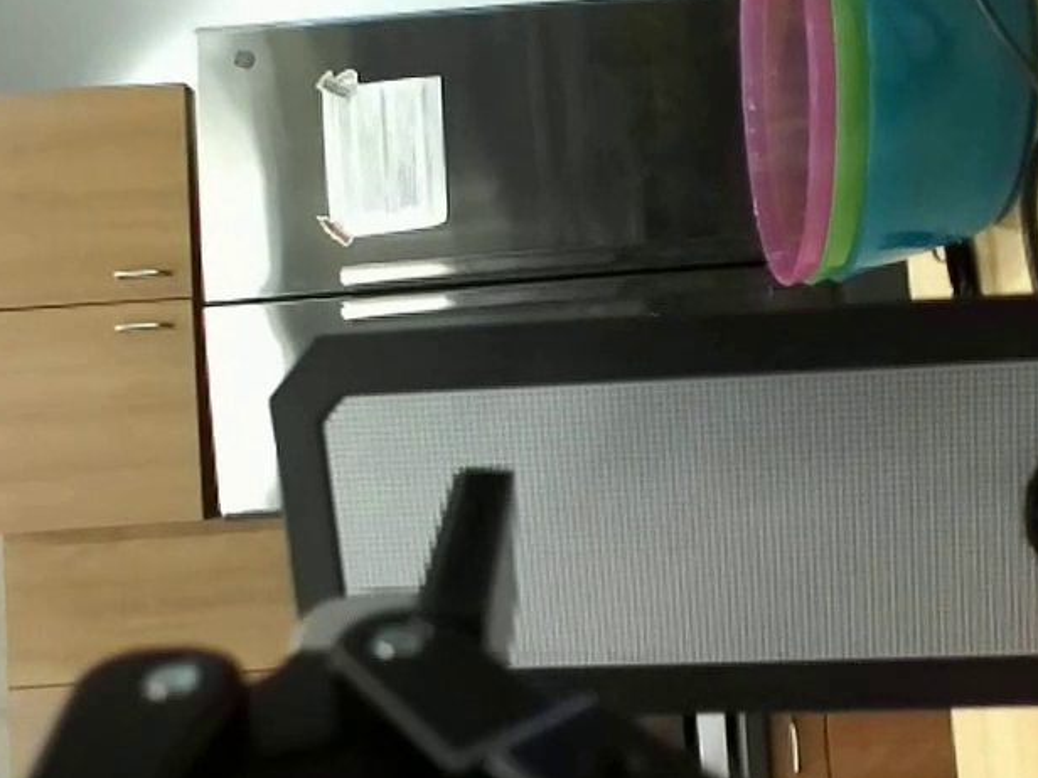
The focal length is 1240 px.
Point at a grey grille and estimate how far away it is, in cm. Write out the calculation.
Pixel: (765, 514)
Opposite edges: (744, 376), (752, 661)
Size in the image = √((752 − 744)² + (661 − 376)²) = 285 px
Physical size ≈ 4.5 cm
Distance from the camera = focal length × physical size ÷ size in the image = 1240 × 4.5 ÷ 285 = 19.6 cm
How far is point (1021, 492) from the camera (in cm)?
17.9
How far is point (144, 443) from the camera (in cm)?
228.2
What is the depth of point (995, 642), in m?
0.185
